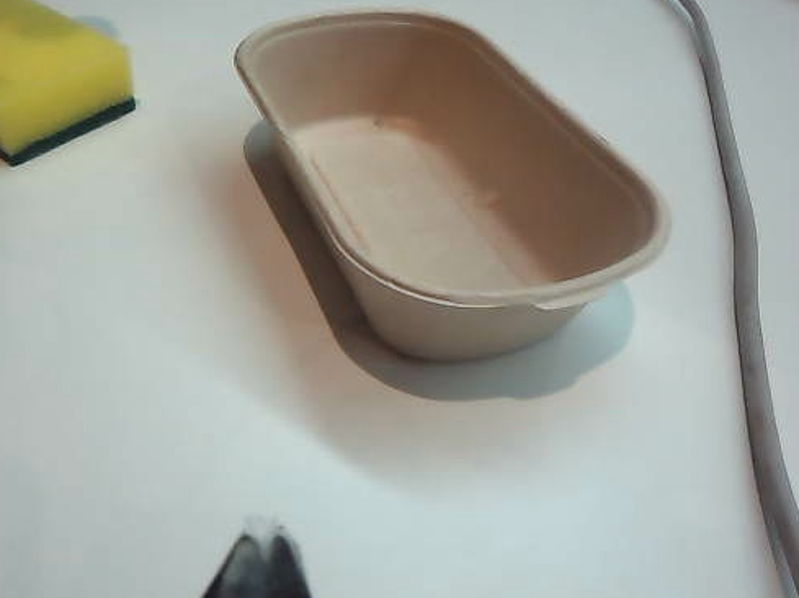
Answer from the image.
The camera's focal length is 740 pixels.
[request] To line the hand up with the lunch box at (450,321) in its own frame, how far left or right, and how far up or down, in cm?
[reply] Right by 4 cm / down by 5 cm
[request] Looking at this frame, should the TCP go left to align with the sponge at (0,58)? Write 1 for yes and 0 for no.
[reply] 1
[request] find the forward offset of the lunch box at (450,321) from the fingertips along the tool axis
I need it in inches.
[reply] Roughly 5 in
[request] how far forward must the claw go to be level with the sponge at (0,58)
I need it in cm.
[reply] Roughly 26 cm
